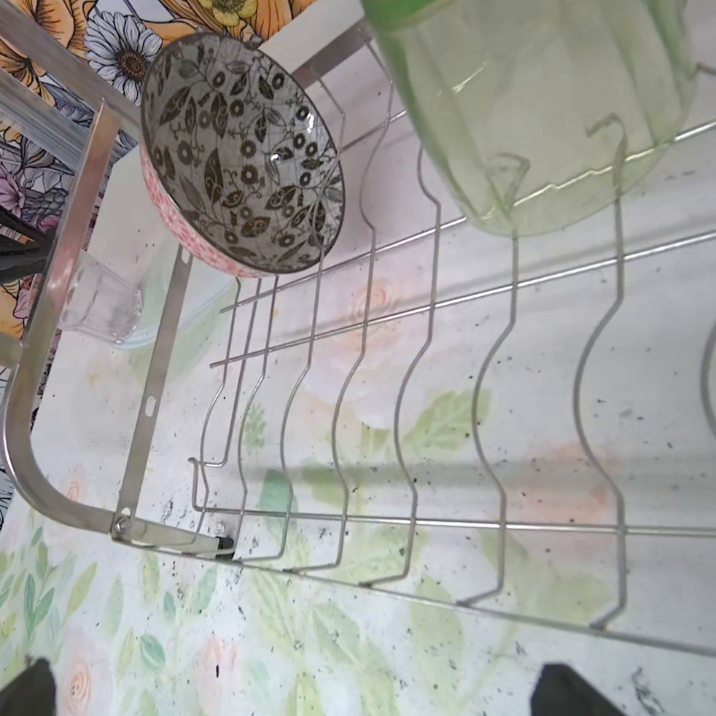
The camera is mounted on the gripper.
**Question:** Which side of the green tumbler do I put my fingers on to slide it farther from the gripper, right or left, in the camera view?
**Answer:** left

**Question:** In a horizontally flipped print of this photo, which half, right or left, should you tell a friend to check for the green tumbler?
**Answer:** left

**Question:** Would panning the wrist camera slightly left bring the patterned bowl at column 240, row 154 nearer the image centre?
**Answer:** yes

